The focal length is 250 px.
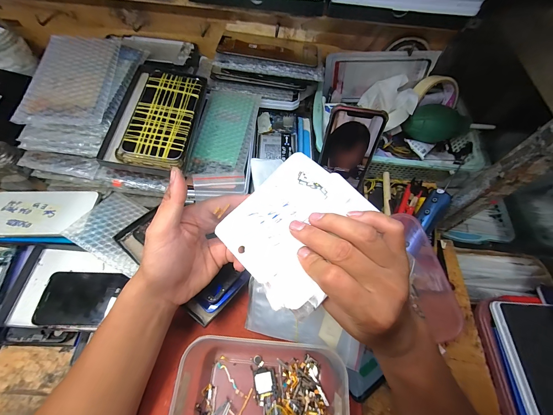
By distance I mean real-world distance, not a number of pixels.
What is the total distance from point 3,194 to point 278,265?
42.7cm

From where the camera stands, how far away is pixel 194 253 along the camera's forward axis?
10.51 inches

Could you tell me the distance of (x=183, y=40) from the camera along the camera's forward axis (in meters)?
0.432

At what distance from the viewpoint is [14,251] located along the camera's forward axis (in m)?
0.355

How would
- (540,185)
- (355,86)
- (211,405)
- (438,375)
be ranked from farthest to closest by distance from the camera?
(540,185) → (355,86) → (211,405) → (438,375)

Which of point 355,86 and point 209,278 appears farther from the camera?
point 355,86

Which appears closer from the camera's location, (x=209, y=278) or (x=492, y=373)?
(x=209, y=278)

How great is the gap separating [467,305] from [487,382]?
0.301 feet

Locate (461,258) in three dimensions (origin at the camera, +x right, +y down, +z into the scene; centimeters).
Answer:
(35.8, 9.9, 48.4)

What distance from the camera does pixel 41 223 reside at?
0.344 metres

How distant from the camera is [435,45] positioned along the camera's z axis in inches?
16.09

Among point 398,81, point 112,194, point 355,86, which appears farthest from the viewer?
point 355,86

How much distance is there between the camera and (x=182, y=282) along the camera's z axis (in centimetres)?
25.4

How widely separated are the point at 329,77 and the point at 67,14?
0.449 m

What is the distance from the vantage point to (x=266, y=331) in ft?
1.055

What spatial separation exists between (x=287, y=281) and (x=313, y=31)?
0.401 metres

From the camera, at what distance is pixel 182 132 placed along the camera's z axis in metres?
0.331

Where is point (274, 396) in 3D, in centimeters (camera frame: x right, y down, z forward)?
(-0.3, 22.1, 29.3)

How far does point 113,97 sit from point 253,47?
0.220m

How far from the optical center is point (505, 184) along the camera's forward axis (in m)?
0.293

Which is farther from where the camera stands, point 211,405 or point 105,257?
point 105,257

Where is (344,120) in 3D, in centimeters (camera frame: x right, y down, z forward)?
(9.3, -11.9, 34.1)

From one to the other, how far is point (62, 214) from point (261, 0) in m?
0.393
